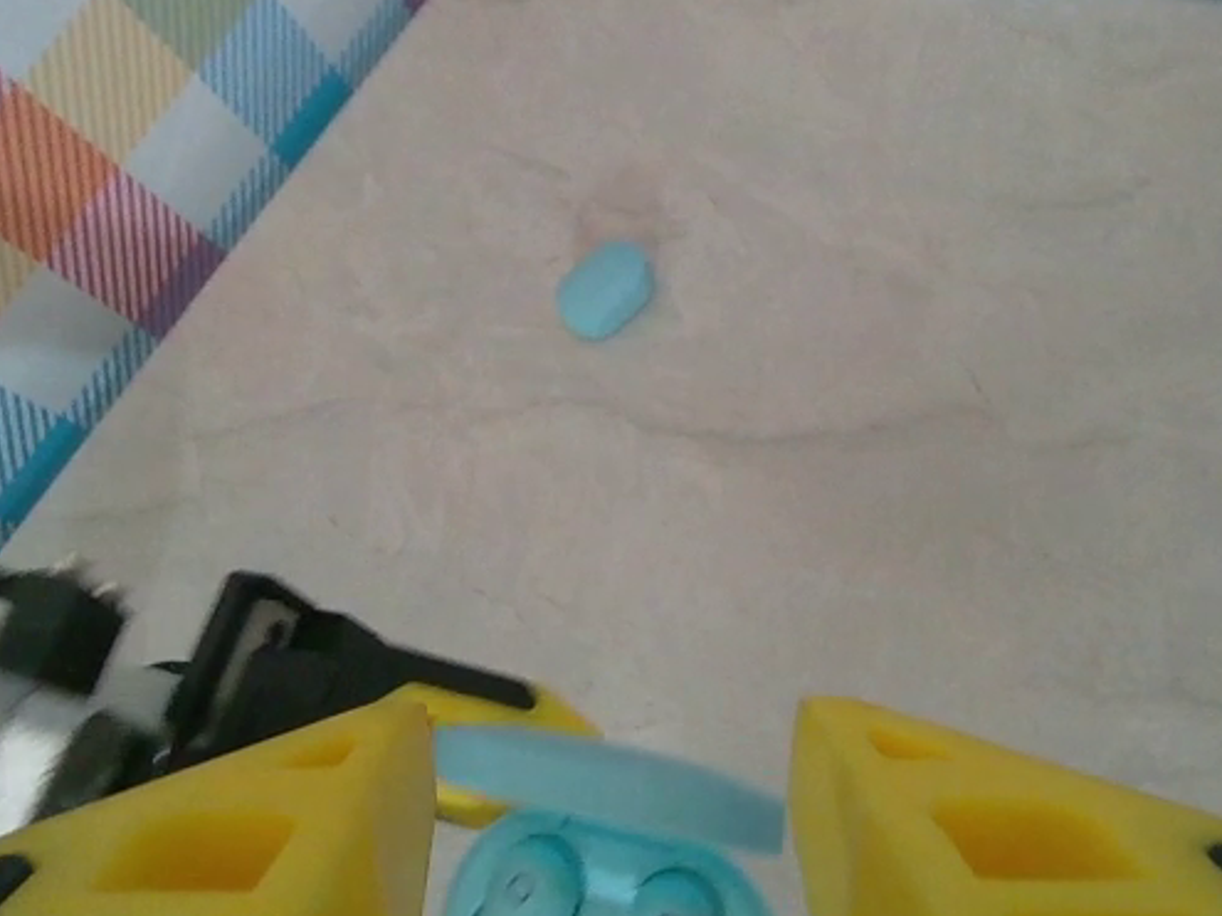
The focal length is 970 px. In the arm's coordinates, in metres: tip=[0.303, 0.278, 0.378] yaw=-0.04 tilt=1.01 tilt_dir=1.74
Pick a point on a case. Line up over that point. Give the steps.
Case: at (606, 904)
Where the gripper would land: (730, 808)
Gap right in the picture ≈ -0.028 m
Gap up in the picture ≈ -0.011 m
Picture right, in the arm's axes = (cos(yaw), sin(yaw)) = (cos(-0.04), sin(-0.04)) = (0.999, -0.040)
Picture up, in the arm's axes = (-sin(yaw), cos(yaw)) = (0.040, 0.999)
Move = gap right × picture right + gap up × picture up = -0.028 × (0.999, -0.040) + (-0.011) × (0.040, 0.999) = (-0.028, -0.010) m
Goal = tip + move = (0.303, 0.278) + (-0.028, -0.010) = (0.275, 0.268) m
Length of the move = √((-0.028)² + (-0.010)²) = 0.030 m
Already lined up (within 0.02 m)? 0.030 ≥ 0.02, so no
